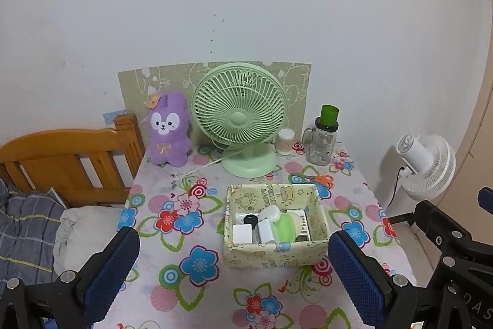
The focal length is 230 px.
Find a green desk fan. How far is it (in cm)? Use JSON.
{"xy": [239, 119], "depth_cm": 49.2}
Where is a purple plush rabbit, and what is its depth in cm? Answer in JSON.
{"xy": [170, 130], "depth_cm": 64.4}
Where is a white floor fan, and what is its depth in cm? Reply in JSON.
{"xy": [426, 164], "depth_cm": 65.5}
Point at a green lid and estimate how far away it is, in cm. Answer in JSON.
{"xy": [329, 115], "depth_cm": 59.1}
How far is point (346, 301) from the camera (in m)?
0.357
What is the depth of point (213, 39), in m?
0.575
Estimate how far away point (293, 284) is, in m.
0.403
